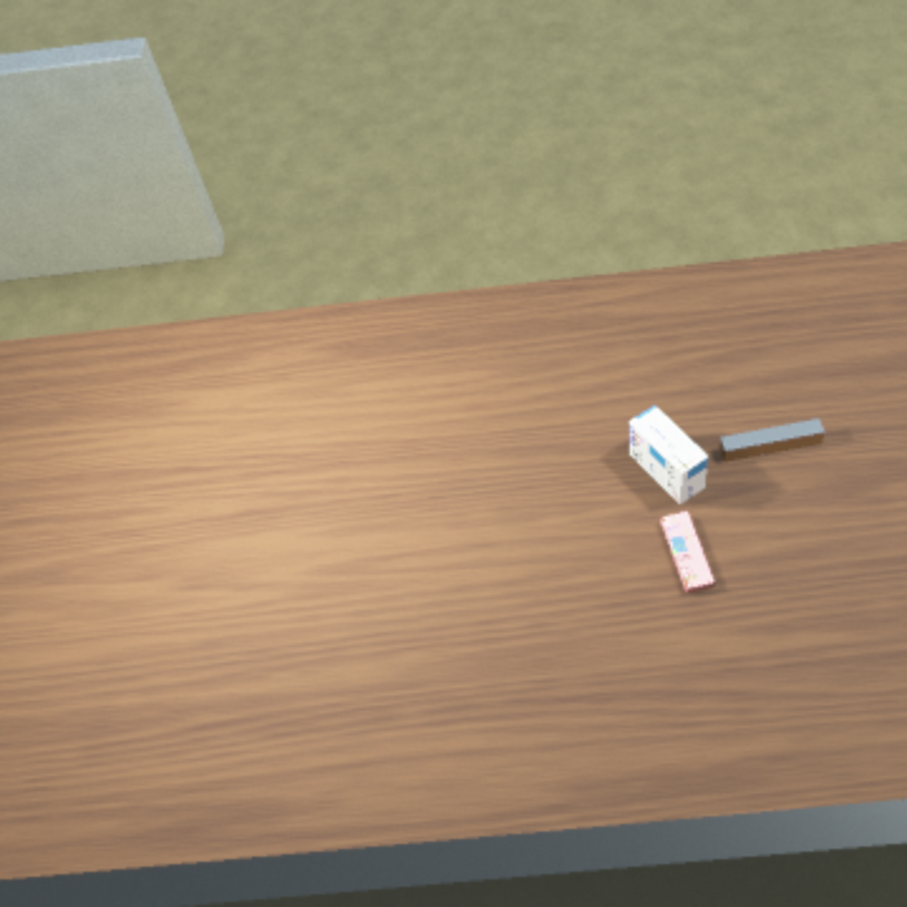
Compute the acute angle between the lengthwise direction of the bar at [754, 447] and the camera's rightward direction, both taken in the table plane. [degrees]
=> 8 deg
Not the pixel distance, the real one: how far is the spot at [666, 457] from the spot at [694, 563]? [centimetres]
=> 10.8 cm
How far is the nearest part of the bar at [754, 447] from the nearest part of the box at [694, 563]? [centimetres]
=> 7.9 cm
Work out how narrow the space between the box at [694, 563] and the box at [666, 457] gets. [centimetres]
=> 1.6 cm
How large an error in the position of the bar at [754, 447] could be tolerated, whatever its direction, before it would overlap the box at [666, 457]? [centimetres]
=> 3.7 cm
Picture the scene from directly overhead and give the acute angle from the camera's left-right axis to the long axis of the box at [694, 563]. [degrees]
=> 80 deg
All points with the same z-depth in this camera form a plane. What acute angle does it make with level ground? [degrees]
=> 37 deg
